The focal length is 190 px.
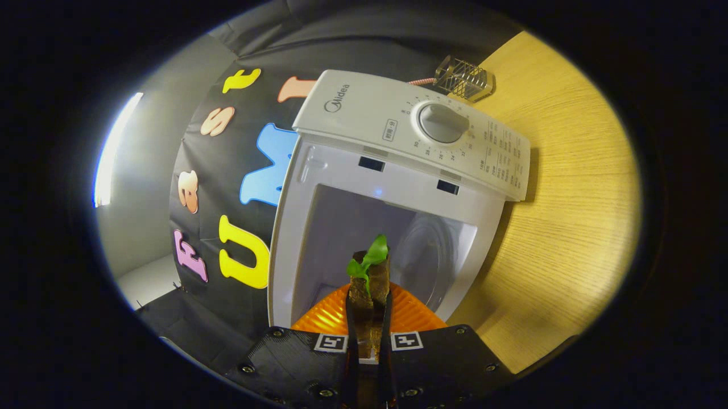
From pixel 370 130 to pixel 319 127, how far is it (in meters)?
0.039

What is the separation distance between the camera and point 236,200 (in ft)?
1.908

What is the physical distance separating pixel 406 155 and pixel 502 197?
0.389 ft

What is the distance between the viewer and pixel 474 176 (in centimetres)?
13.6

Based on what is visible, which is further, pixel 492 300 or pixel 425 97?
pixel 492 300

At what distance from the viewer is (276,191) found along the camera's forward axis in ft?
1.883

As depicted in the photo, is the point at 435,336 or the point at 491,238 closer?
the point at 435,336

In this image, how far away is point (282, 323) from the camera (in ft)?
0.604

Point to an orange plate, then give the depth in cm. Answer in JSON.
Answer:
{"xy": [409, 312], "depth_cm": 9.0}

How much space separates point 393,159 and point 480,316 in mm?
226

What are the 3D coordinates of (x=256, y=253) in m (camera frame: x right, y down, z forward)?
(-0.429, 0.184, 0.602)

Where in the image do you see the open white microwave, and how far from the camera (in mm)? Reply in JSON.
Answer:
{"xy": [398, 188], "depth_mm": 167}

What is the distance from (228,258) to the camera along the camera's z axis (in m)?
0.609

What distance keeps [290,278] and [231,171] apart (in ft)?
2.181

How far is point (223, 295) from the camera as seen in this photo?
626 mm

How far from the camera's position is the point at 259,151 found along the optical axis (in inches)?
22.07

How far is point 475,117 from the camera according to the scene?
12.7 centimetres

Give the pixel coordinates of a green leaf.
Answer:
(375,251)

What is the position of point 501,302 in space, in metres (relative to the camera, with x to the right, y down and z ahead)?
(0.144, 0.113, 0.140)
